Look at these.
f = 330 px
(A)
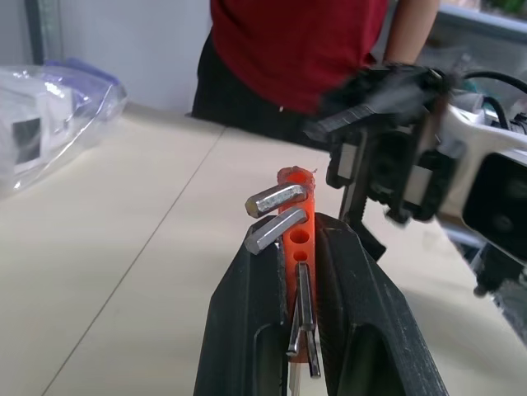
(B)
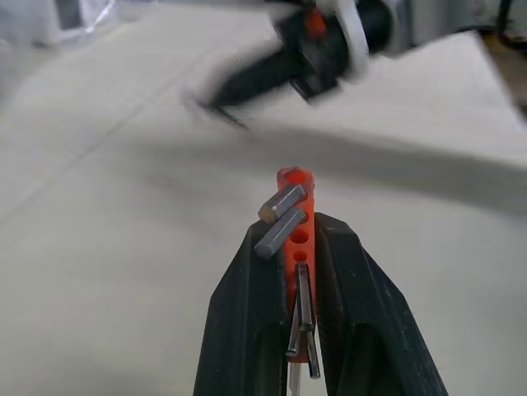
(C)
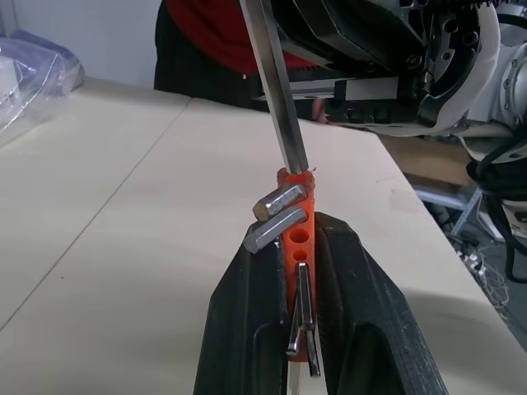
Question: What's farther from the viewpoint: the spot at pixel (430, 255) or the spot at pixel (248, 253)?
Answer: spot at pixel (430, 255)

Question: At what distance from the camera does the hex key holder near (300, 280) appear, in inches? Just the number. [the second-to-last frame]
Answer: 3

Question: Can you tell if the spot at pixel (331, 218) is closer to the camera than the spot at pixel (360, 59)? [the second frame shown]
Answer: yes

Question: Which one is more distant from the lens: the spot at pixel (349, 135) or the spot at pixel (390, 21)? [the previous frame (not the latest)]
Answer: spot at pixel (349, 135)

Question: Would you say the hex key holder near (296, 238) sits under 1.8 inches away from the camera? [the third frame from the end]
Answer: no

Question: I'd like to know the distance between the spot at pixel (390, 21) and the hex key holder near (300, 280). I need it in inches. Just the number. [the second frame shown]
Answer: 7

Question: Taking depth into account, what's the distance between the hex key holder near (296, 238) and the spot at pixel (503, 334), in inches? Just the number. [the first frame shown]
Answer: 14

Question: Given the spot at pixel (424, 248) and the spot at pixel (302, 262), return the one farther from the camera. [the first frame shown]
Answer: spot at pixel (424, 248)

